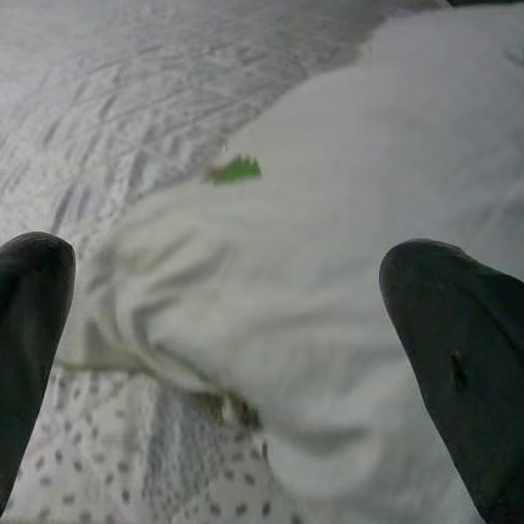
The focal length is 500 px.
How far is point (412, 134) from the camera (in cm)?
34.6
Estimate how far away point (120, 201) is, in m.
0.588
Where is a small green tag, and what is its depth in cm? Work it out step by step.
Location: (234, 169)
Edge pixels: (205, 174), (258, 164)
Apparent size = sqrt((258 - 205)^2 + (174 - 164)^2) = 54 px
True size: about 4.3 cm
Depth = focal length * true size / apparent size = 500 * 4.3 / 54 = 39.8 cm
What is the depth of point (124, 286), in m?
0.373
